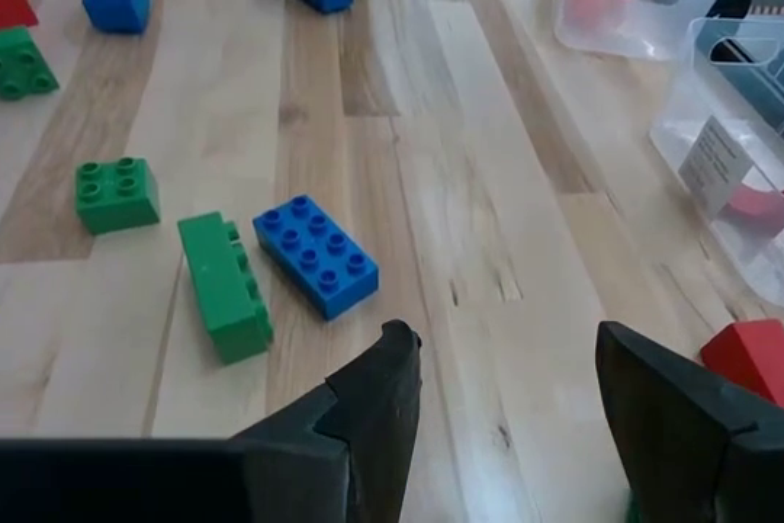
The gripper must shift which way to line up with the green block at x=224, y=285, left or right? Tell me briefly. Answer: Hmm, left.
How far apart sideways are the gripper tips and the blue block at x=315, y=254, and in what direction in cm? Tell me briefly. Answer: 8.2 cm left, approximately.
Along the gripper's pointing direction, would the blue block at x=315, y=254 lie beyond a 7 cm advance? Answer yes or no. Answer: yes
How far does the TCP still need to travel forward to reach the level of the green block at x=224, y=285 in cm? Tell me briefly. Answer: It's 9.0 cm.
